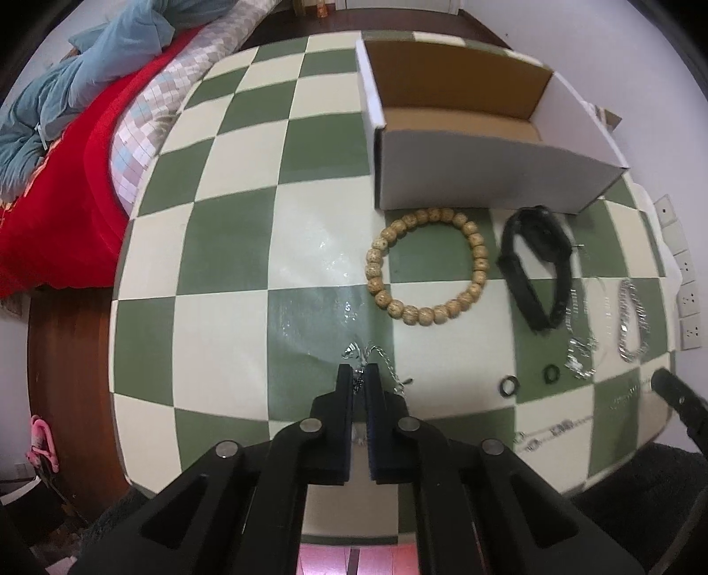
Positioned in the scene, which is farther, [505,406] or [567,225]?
[567,225]

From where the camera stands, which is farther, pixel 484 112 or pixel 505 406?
pixel 484 112

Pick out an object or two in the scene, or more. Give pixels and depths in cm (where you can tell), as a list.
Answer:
- wooden bead bracelet (427, 274)
- thin silver chain (388, 362)
- checkered table (221, 247): 17.2 cm
- open white box (482, 132)

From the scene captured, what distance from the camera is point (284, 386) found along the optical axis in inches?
5.88

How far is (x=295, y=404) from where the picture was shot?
0.15 meters

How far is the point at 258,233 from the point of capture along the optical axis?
0.17 metres

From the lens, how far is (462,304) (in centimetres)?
14.9

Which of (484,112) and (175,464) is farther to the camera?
(484,112)

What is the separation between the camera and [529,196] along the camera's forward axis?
0.489 feet

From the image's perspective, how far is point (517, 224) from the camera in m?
0.14

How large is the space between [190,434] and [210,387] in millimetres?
41

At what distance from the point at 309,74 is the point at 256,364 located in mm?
294

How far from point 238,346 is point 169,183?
17.6 cm

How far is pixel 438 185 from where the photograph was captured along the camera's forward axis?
144mm

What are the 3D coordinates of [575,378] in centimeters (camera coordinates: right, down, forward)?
(15.4, 5.5, 13.8)

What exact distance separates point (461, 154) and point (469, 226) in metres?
0.05

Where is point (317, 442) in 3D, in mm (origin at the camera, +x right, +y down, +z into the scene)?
(-12, 43, 73)

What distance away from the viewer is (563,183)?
13.0 centimetres
